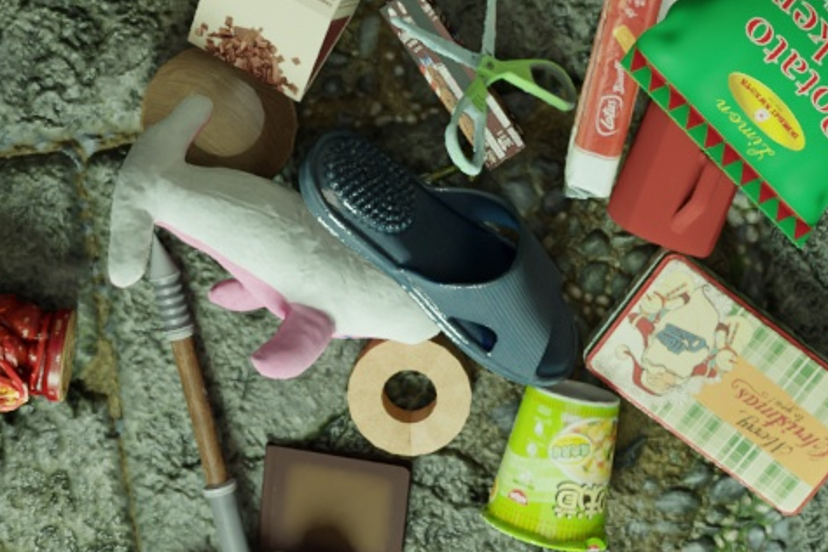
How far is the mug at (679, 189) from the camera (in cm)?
114.6
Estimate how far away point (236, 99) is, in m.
1.180
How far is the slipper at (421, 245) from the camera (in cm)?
114.1
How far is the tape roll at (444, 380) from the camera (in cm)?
122.4
